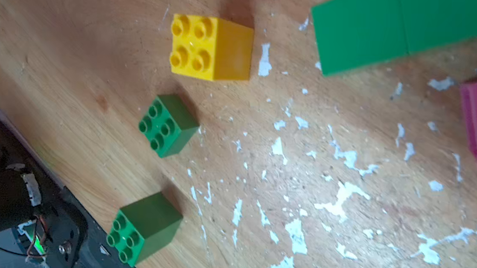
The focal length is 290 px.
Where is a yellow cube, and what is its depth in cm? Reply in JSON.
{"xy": [212, 44], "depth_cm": 15.6}
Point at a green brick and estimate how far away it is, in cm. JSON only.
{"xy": [147, 222], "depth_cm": 21.9}
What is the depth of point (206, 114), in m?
0.21
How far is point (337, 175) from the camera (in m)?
0.17
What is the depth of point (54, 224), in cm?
32.4
